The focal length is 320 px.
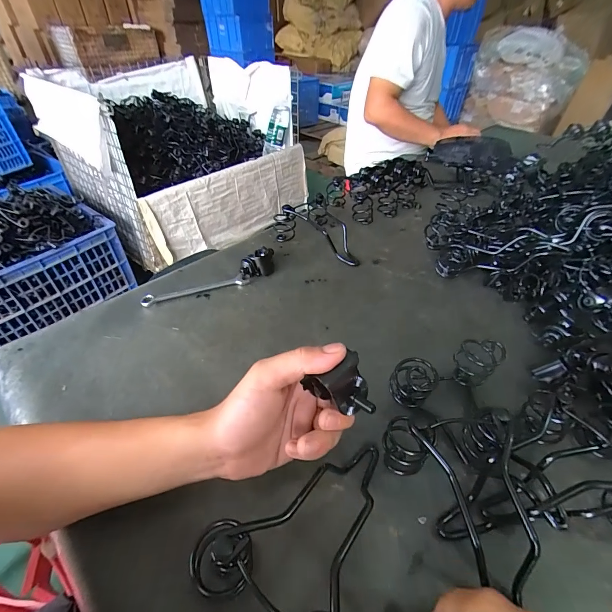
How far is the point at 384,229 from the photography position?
0.68 meters

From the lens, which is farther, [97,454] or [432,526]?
[432,526]

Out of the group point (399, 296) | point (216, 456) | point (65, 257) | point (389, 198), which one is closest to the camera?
point (216, 456)

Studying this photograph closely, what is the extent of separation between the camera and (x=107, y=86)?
163.8 cm

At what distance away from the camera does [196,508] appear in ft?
0.98

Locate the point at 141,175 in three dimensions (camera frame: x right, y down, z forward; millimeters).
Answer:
(-690, -549, 1370)

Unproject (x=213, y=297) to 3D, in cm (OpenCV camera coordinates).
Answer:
(-14.7, -1.4, 51.5)

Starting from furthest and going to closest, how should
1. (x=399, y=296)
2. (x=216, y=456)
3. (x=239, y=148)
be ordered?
(x=239, y=148)
(x=399, y=296)
(x=216, y=456)

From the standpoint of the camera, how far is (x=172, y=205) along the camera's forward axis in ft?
4.38

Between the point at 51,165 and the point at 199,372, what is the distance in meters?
1.96

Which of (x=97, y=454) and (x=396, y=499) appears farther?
(x=396, y=499)

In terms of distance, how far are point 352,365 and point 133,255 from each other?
1.59m

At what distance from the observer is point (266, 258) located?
0.55 m

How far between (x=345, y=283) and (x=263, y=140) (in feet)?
4.96

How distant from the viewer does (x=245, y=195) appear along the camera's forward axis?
5.162 feet

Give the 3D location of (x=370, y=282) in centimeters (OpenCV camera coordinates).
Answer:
(11.0, -4.0, 55.1)

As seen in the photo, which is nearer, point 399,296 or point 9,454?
point 9,454

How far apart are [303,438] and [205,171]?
4.802 feet

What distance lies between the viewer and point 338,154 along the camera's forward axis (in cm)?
247.4

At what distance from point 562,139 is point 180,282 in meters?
1.21

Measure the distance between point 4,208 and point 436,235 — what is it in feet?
4.51

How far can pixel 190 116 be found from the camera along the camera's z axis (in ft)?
5.40

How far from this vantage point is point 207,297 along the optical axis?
1.685 ft
